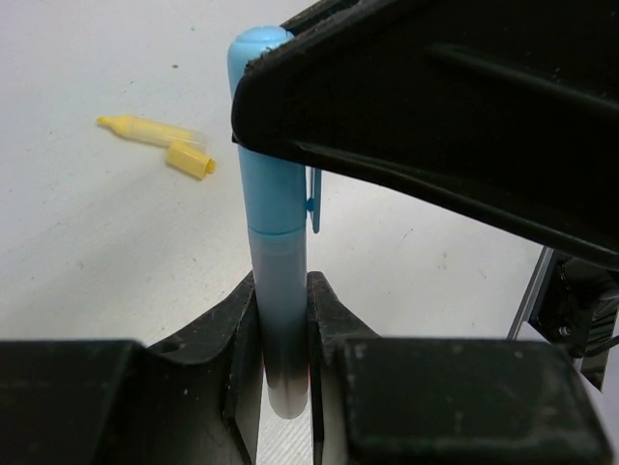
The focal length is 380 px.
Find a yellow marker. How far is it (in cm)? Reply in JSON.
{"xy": [130, 126], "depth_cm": 36.3}
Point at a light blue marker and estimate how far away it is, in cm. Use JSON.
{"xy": [278, 203], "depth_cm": 8.2}
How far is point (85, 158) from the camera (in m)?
0.35
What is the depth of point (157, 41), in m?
0.44
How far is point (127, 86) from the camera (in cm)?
39.6
